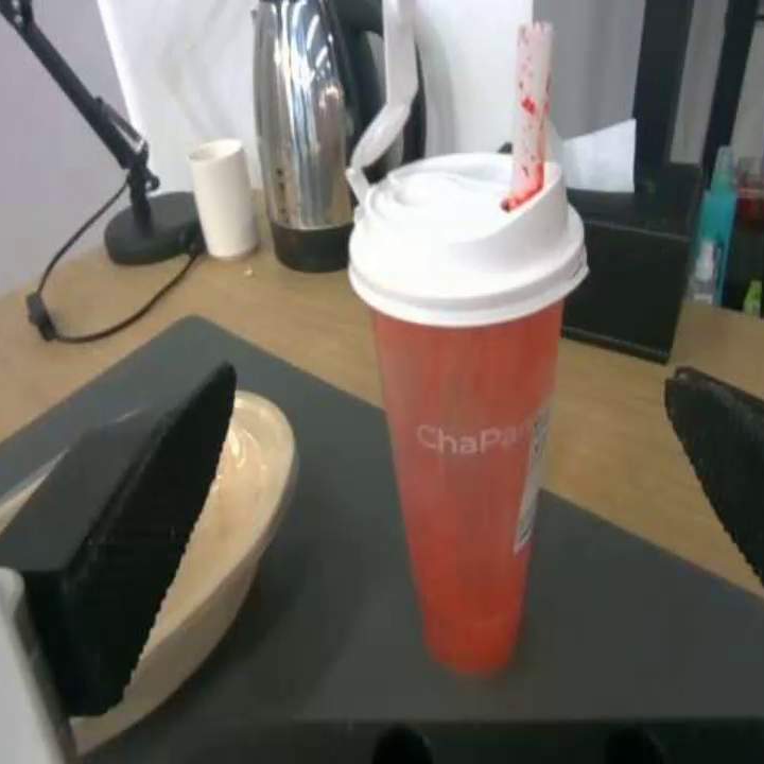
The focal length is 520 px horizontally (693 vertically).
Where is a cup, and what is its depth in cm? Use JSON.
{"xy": [223, 192], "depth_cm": 61.2}
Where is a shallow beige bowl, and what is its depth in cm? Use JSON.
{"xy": [252, 489], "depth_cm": 31.0}
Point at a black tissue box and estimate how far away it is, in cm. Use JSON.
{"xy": [640, 235], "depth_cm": 42.1}
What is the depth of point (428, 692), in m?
0.271
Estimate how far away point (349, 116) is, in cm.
55.7
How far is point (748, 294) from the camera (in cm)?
83.7
